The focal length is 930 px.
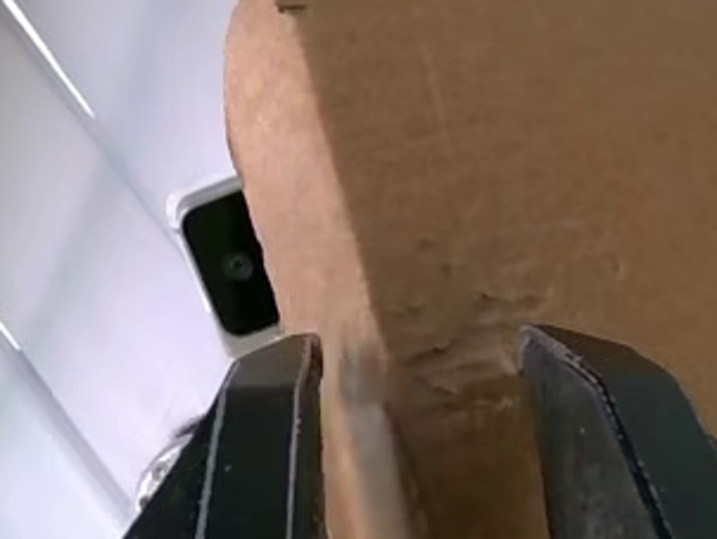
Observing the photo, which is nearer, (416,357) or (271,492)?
(271,492)

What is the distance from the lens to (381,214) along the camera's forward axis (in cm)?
10.5

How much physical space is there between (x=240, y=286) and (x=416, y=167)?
0.548 ft

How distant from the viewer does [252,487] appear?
6.8cm

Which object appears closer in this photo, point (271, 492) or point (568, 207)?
point (271, 492)

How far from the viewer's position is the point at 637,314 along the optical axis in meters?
0.111

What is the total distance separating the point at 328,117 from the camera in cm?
10.6

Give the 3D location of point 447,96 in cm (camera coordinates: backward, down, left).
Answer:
(-11.1, -2.0, -1.1)

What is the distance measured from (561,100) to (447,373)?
0.039 m

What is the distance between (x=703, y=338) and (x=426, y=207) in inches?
1.54

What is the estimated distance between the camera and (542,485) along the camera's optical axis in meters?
0.100

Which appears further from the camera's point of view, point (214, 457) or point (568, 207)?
point (568, 207)

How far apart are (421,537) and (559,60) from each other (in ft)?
0.201

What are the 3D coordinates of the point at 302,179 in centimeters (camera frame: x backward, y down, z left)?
(-11.2, -1.1, 0.7)

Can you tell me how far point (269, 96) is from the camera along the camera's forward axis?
117 millimetres

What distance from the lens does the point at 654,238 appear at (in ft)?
0.378

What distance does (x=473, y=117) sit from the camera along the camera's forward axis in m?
0.111

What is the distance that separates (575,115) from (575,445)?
51mm

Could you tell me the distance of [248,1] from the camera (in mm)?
116

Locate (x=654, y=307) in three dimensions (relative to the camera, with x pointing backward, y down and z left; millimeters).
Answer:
(-112, 5, -36)

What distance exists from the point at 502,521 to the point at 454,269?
28 mm
